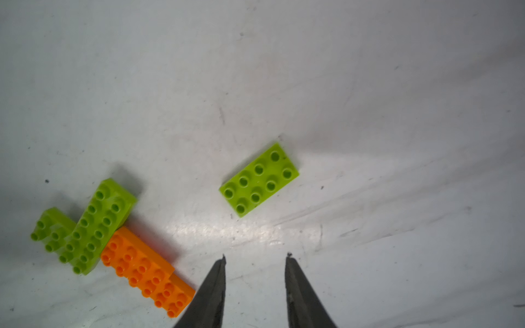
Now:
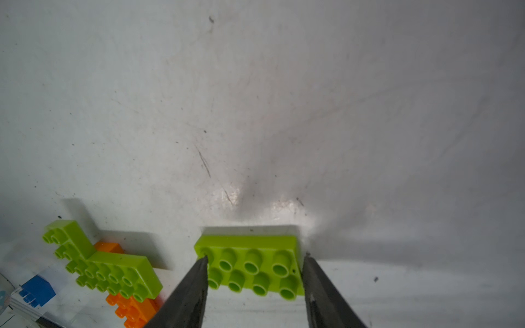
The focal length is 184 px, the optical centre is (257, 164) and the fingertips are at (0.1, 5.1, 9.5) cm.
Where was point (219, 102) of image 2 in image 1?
[239, 76]
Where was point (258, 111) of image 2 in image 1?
[261, 82]
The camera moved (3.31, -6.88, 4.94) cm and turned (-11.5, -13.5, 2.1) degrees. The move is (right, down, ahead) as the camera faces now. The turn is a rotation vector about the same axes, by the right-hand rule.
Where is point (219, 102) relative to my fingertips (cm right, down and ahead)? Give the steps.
Match in image 1: (239, 76)
Lens distortion: small, but non-square pixels can throw off triangulation
Depth ≈ 8.4 cm
Right of the camera ≈ -1.7 cm
Down from the camera ≈ -2.6 cm
From the fingertips = (right, down, depth) - fingertips = (-1.7, -2.6, 8.4) - (0.1, 5.1, 9.5) = (-1.8, -7.7, -1.1) cm
Between the fingers? no
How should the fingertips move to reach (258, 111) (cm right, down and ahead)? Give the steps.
Match in image 1: (261, 82)
Lens distortion: small, but non-square pixels can throw off triangulation
Depth ≈ 8.0 cm
Right of the camera ≈ 0.0 cm
Down from the camera ≈ -2.1 cm
From the fingertips = (right, down, depth) - fingertips = (0.0, -2.1, 8.0) - (0.1, 5.1, 9.5) = (-0.1, -7.2, -1.5) cm
Between the fingers? no
